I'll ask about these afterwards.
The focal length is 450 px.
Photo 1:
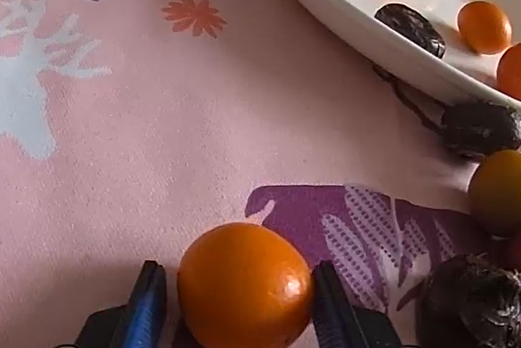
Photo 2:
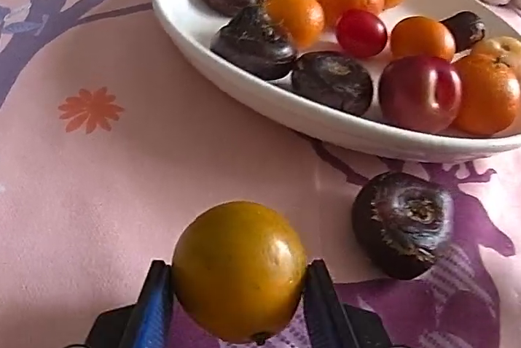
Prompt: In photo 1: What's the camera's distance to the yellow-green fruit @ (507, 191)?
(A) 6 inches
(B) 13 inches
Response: A

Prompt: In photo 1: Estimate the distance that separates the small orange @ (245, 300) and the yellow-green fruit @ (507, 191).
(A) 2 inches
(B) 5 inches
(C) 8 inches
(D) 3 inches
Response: B

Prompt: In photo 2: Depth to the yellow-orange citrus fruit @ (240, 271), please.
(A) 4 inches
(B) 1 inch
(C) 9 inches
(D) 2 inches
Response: A

